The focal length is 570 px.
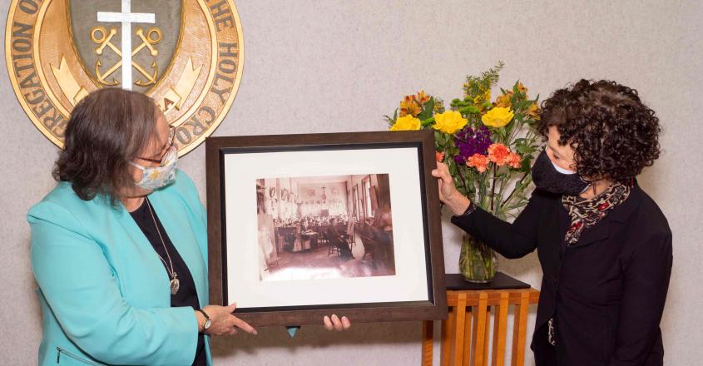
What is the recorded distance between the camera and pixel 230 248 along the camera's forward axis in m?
1.78

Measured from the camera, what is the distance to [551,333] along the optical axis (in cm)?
183

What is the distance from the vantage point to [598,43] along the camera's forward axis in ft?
9.15

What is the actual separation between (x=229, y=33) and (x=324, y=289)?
1.35 m

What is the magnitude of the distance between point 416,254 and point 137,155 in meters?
0.89

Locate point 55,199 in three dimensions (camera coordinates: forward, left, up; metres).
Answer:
(1.56, 0.81, -0.04)

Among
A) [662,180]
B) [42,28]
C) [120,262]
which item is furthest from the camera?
[662,180]

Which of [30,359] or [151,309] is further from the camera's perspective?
[30,359]

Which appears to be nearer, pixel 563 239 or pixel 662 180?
pixel 563 239

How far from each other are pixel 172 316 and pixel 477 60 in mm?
1847

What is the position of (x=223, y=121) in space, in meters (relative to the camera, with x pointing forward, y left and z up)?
(2.62, 0.59, 0.28)

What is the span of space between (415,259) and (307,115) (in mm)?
1109

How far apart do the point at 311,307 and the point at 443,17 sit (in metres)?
1.59

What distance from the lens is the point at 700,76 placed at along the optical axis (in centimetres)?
288

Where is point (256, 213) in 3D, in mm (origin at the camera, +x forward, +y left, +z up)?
(1804, 301, -96)

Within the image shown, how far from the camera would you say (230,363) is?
275cm

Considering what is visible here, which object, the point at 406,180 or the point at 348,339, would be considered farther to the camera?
the point at 348,339

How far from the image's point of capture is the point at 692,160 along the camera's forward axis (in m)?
2.93

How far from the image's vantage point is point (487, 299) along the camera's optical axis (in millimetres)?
2170

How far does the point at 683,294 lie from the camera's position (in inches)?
117

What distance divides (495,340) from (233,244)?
1155mm

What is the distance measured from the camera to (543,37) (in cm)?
275

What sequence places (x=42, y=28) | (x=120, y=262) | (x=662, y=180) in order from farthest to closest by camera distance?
1. (x=662, y=180)
2. (x=42, y=28)
3. (x=120, y=262)
